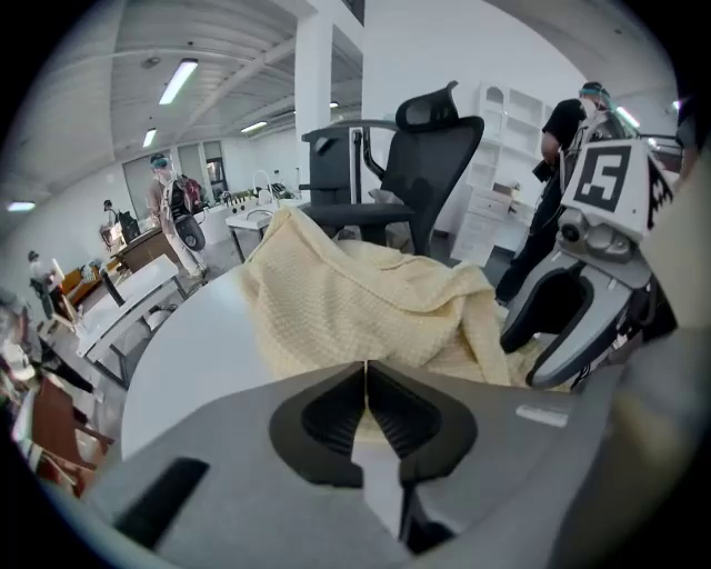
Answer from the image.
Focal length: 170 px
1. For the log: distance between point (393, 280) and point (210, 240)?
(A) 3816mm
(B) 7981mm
(A) 3816mm
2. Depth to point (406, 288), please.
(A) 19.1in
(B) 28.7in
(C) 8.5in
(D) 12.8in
(C) 8.5in
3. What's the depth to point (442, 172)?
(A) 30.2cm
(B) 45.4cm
(B) 45.4cm
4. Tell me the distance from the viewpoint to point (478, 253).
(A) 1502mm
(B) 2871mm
(A) 1502mm
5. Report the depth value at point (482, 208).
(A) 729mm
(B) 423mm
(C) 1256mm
(C) 1256mm
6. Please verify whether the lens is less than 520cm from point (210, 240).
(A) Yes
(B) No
(A) Yes
